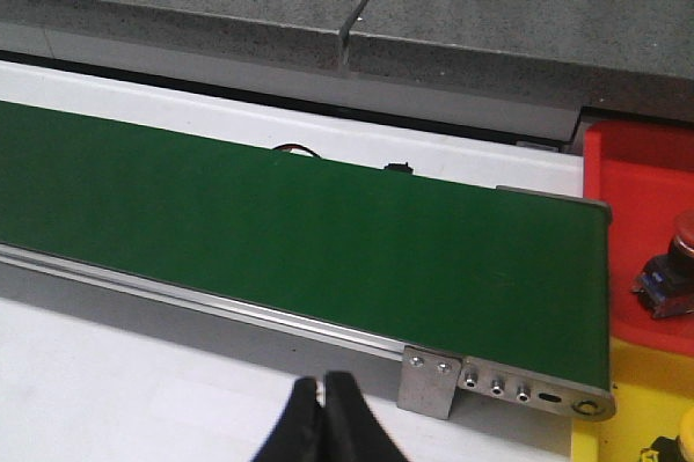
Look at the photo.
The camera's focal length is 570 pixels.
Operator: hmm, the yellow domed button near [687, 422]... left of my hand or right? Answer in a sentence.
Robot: For alignment with the yellow domed button near [687, 422], the direction of travel is right.
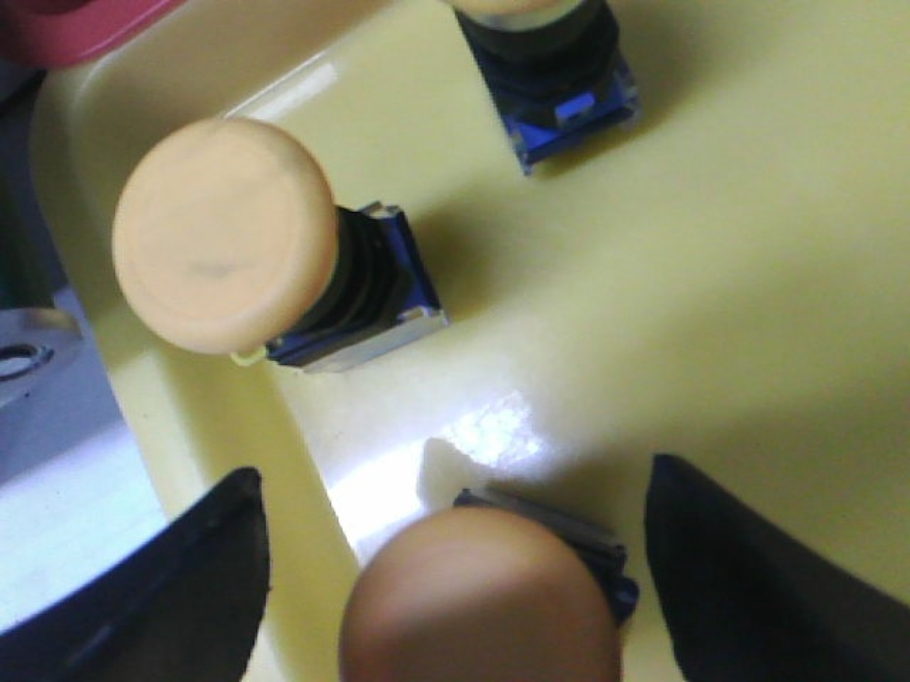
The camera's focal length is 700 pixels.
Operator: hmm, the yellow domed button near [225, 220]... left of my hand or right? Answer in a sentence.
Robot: For alignment with the yellow domed button near [225, 220], the direction of travel is left.
